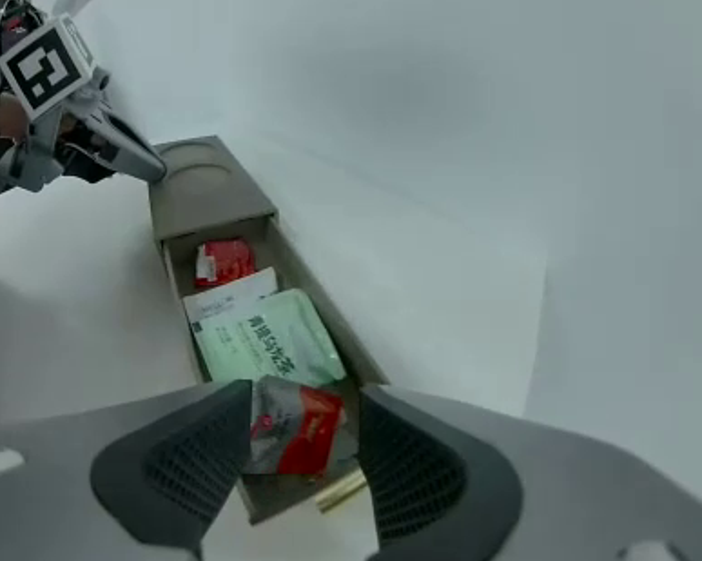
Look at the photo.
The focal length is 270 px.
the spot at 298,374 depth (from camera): 7.5 in
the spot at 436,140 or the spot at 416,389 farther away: the spot at 436,140
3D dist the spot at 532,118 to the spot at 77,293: 22.8 in
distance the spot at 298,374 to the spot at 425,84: 16.0 in
